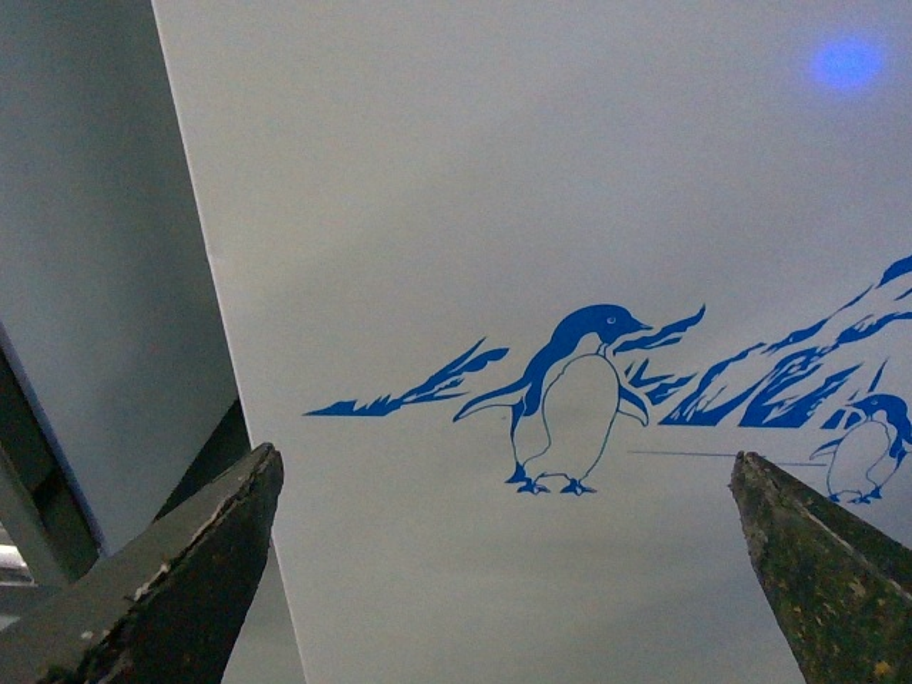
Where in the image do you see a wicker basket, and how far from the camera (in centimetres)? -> not in this picture
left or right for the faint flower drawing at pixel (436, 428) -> no faint flower drawing in view
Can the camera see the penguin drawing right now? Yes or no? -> yes
